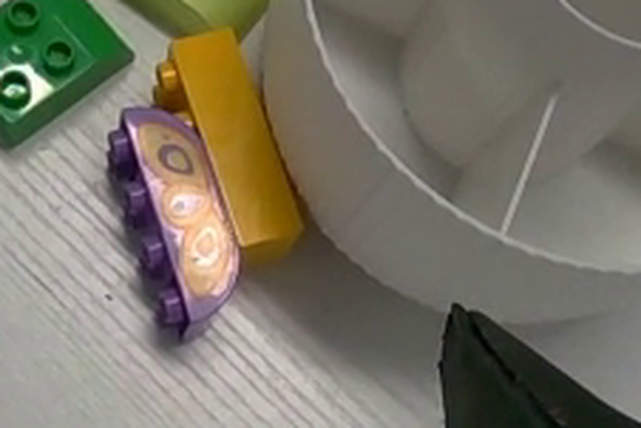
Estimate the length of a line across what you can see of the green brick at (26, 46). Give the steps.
Real size ~ 3.5 cm
Opposite edges: (0, 9), (70, 109)
Size in pixels = sqrt((70 - 0)**2 + (109 - 9)**2) = 122 px
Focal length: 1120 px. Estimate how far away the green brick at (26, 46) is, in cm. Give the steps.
Depth = focal length * real size / size in pixels = 1120 * 3.5 / 122 = 32.1 cm
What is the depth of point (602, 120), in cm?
27.4
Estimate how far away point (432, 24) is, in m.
0.296
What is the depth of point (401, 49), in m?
0.322
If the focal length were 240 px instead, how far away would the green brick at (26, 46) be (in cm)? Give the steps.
Depth = focal length * real size / size in pixels = 240 * 3.5 / 122 = 6.9 cm
